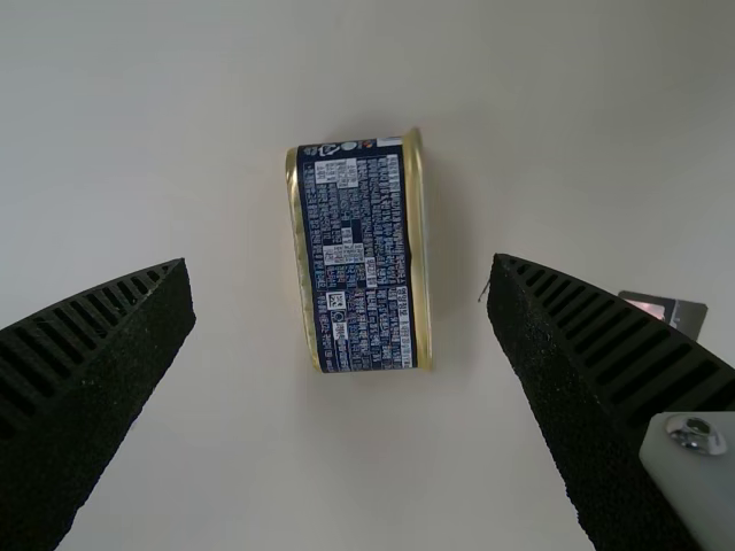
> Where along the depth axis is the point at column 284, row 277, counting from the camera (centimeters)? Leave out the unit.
22.4
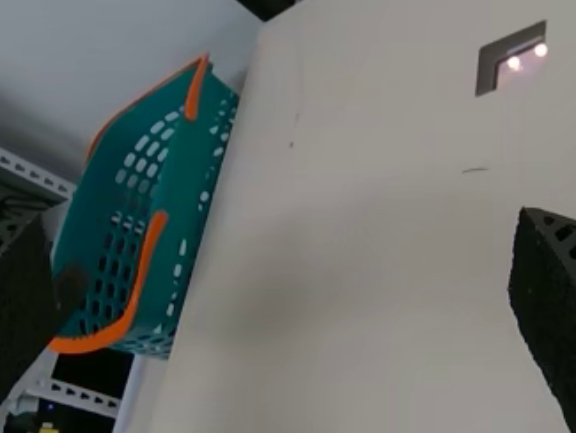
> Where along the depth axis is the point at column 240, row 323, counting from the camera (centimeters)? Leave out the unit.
67.8
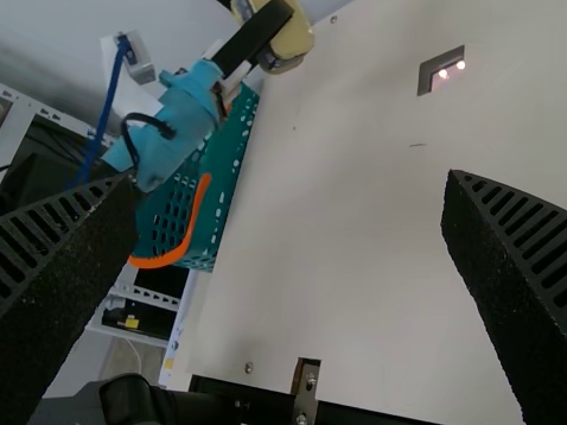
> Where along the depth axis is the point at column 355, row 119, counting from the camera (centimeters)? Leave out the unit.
62.7
